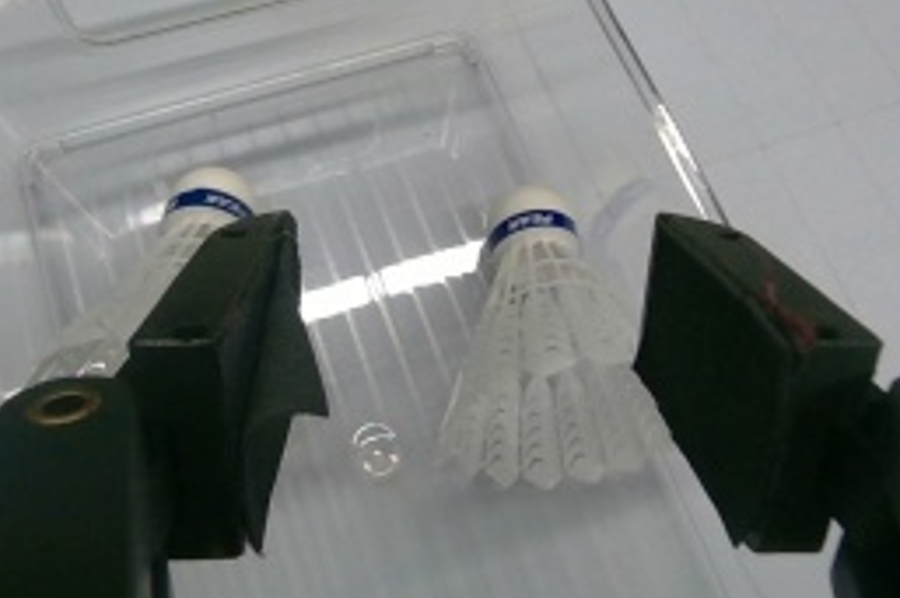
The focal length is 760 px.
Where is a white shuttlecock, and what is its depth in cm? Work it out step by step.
Location: (551, 417)
Opposite edges: (487, 240), (566, 476)
Apparent span = √((566 − 487)² + (476 − 240)²) = 249 px
Actual span ≈ 6.9 cm
Depth = focal length × actual span ÷ apparent span = 760 × 6.9 ÷ 249 = 21.1 cm
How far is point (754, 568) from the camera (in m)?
0.208
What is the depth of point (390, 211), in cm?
23.7
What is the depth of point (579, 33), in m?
0.266
